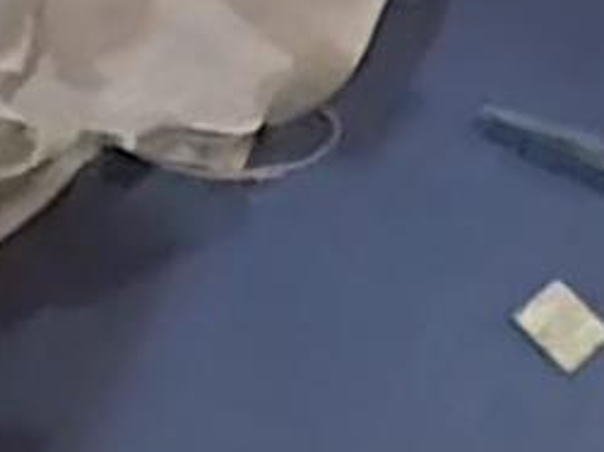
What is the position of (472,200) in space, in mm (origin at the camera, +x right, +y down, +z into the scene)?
(74, -11, 762)

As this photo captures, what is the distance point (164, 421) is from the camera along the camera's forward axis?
0.75m

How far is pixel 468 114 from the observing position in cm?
78.7

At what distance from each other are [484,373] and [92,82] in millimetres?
227

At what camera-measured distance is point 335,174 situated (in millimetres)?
782

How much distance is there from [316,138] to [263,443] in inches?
5.61

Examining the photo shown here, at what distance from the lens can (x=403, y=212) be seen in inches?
30.27

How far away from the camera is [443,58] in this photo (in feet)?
2.62

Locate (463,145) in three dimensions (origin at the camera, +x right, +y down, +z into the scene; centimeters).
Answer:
(7.1, -3.6, 77.4)

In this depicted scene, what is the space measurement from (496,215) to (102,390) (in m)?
0.18

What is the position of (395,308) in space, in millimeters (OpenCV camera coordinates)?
(40, 36, 753)

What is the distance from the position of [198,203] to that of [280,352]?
0.08 metres

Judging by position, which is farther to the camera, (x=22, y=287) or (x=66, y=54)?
(x=22, y=287)

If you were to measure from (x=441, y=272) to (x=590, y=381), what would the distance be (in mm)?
82

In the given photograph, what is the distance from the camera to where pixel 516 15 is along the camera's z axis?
0.82 meters

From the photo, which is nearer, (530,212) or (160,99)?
(160,99)

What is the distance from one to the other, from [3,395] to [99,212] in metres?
0.09

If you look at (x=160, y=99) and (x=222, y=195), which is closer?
(x=160, y=99)

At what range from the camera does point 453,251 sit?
0.76 metres

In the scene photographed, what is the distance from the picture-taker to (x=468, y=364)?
736 millimetres

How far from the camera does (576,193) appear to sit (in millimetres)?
750
